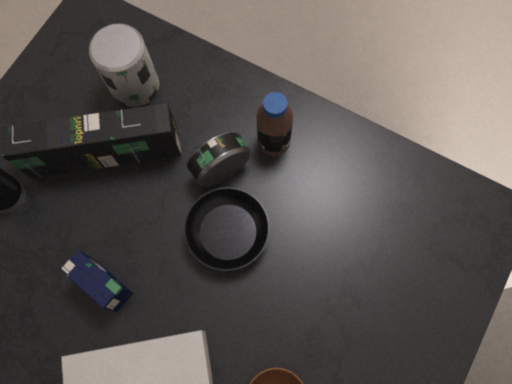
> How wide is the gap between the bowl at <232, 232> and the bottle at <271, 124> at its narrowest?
7.1 cm
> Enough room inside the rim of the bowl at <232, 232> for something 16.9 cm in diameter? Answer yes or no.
no
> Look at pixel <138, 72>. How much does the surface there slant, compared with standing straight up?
0°
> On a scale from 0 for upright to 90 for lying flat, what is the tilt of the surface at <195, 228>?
49°
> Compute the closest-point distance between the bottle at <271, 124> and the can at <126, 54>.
16.8 cm
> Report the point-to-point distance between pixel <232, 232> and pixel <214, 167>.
9.9 cm
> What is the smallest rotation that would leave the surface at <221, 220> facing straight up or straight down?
0°
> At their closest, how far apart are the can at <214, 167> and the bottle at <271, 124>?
2.2 cm
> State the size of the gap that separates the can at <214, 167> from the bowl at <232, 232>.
1.0 cm
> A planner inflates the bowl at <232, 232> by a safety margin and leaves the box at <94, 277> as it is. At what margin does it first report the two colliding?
9.4 cm
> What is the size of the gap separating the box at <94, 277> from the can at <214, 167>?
16.4 cm
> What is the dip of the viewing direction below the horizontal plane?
73°
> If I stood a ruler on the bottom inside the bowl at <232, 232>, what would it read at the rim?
2.3 cm
